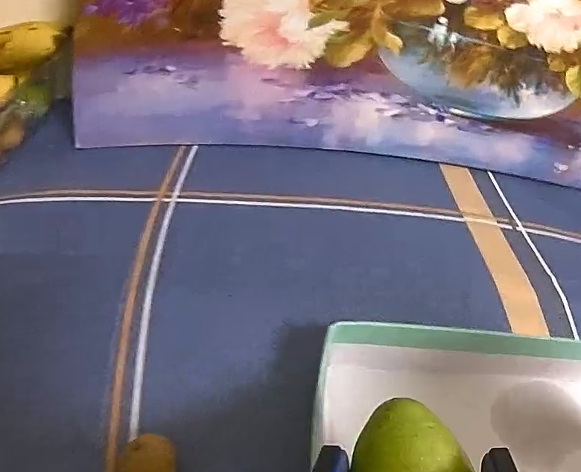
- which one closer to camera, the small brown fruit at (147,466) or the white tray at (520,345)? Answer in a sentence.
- The small brown fruit is nearer.
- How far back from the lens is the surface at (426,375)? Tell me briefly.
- About 199 mm from the camera.
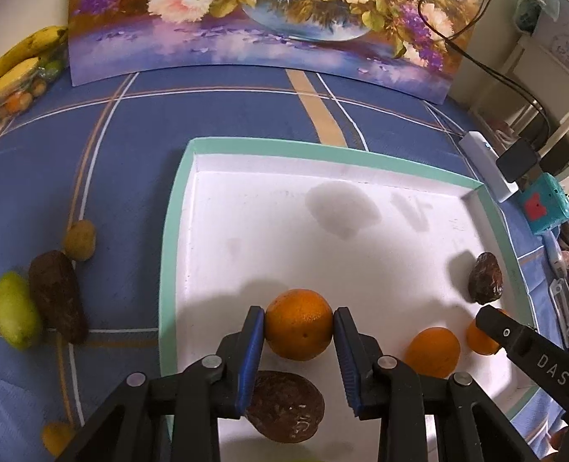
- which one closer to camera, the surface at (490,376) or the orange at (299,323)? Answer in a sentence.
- The orange at (299,323) is nearer.
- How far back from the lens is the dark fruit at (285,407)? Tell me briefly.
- About 90 mm from the camera.
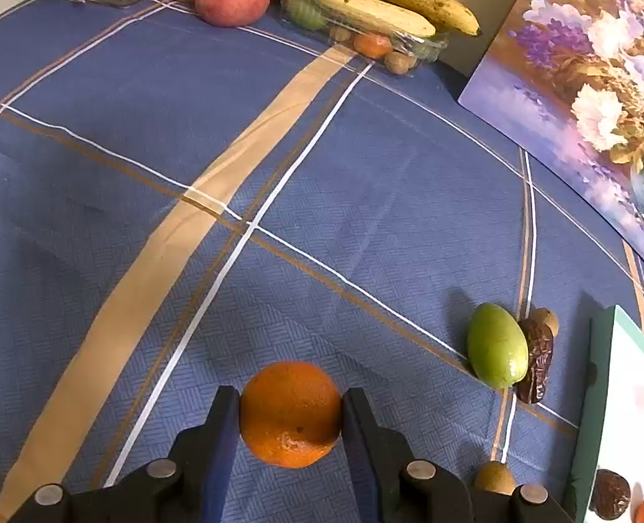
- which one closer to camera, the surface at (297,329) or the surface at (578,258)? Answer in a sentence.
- The surface at (297,329) is nearer.
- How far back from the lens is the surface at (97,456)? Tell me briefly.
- About 130 mm from the camera.
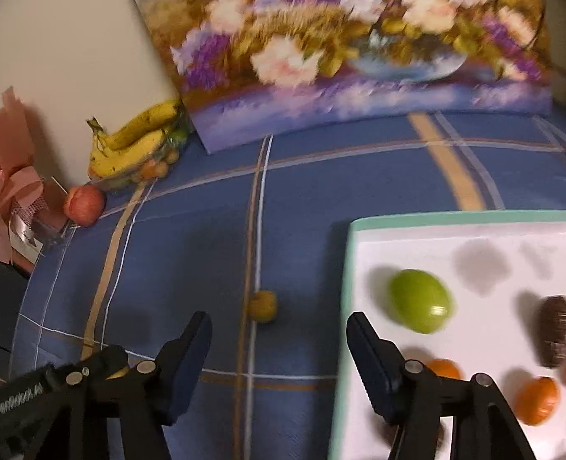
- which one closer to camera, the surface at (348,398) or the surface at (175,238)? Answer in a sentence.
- The surface at (348,398) is nearer.
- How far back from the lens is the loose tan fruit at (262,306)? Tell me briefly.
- About 185 mm from the camera.
